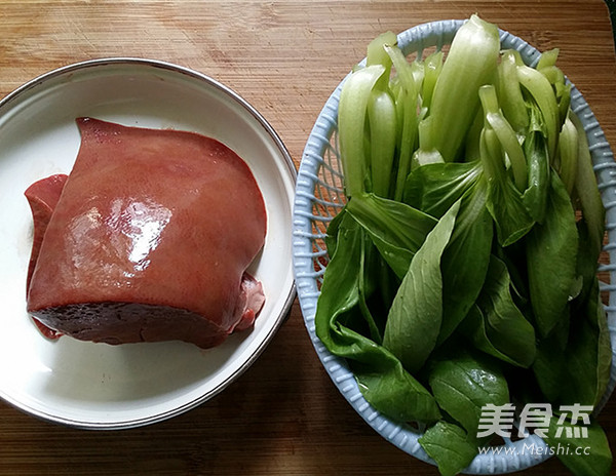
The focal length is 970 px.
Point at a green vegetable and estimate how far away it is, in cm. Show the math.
Location: (420, 301)
Edge pixels: (403, 364), (457, 202)
Span in the image = √((457 - 403)² + (364 - 202)²) = 171 px
Actual span ≈ 9.3 cm
Depth = focal length · actual span / span in the image = 970 · 9.3 / 171 = 52.8 cm
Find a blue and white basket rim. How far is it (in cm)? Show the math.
Location: (311, 275)
Edge pixels: (419, 457), (453, 20)
Span in the image = √((453 - 419)² + (457 - 20)²) = 438 px
Actual span ≈ 26.1 cm
Depth = focal length · actual span / span in the image = 970 · 26.1 / 438 = 57.8 cm
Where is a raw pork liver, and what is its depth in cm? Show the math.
Location: (146, 239)
Edge pixels: (33, 255), (265, 223)
Span in the image = √((265 - 33)² + (255 - 223)²) = 234 px
Actual span ≈ 14.5 cm
Depth = focal length · actual span / span in the image = 970 · 14.5 / 234 = 60.1 cm
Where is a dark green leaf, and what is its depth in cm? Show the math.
Location: (360, 347)
Edge pixels: (340, 222), (403, 419)
Span in the image = √((403 - 340)² + (419 - 222)²) = 207 px
Actual span ≈ 11.8 cm
Depth = focal length · actual span / span in the image = 970 · 11.8 / 207 = 55.3 cm
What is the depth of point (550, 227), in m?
0.535
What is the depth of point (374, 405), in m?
0.549
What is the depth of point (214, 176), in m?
0.635
